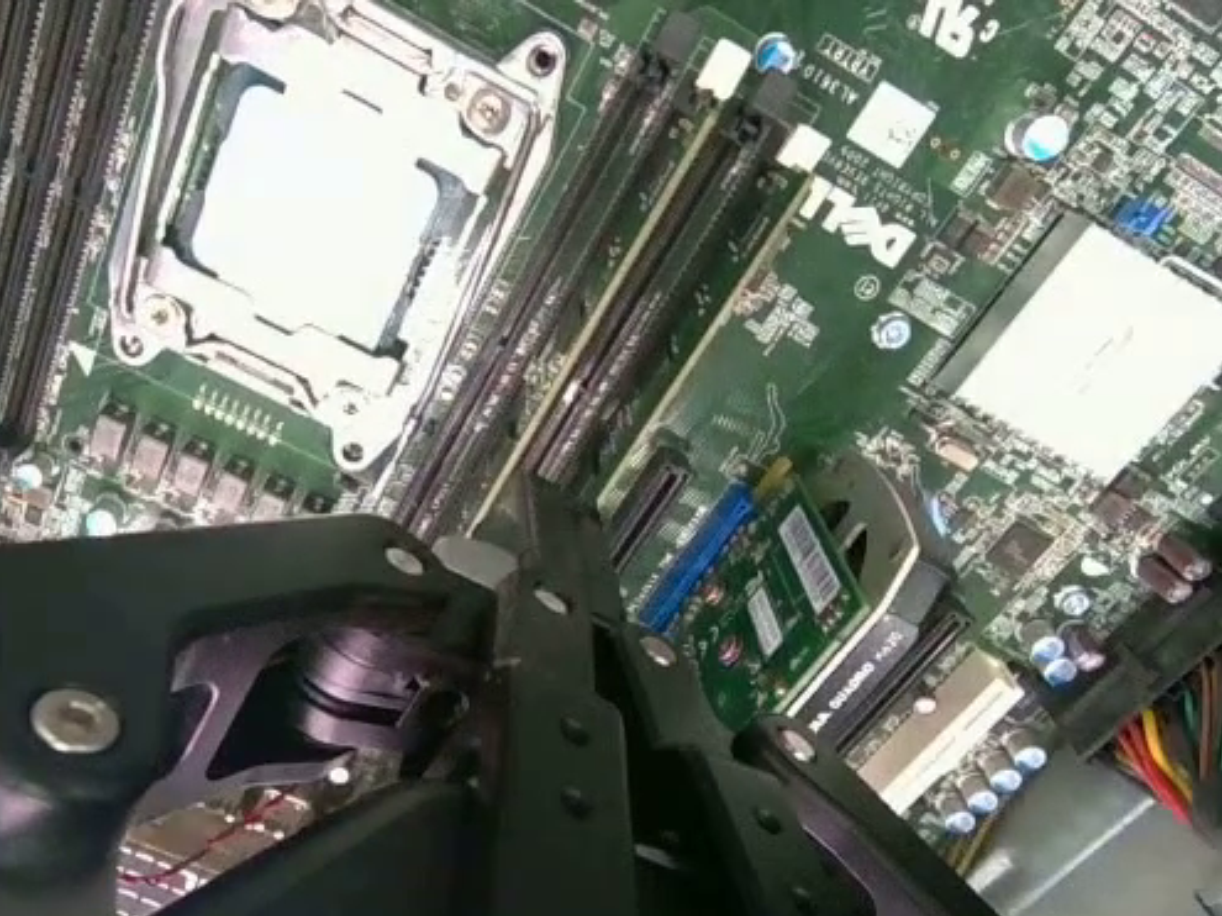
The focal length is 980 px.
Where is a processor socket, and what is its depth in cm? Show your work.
Location: (336, 179)
Edge pixels: (131, 175), (494, 262)
Size in pixels = √((494 − 131)² + (262 − 175)²) = 373 px
Real size ≈ 7.8 cm
Depth = focal length × real size / size in pixels = 980 × 7.8 / 373 = 20.5 cm
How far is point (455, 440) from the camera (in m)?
0.232
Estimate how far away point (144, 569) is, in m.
0.093
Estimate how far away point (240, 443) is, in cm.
23.7
